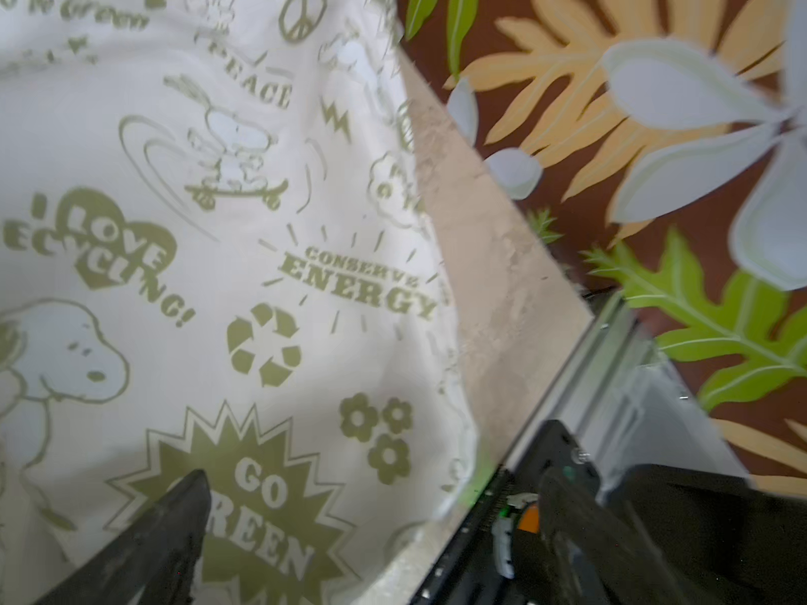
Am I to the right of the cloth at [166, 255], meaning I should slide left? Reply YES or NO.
YES.
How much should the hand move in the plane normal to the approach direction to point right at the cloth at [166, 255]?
0.093 meters left and 0.036 meters up.
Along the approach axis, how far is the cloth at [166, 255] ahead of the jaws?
0.081 meters.
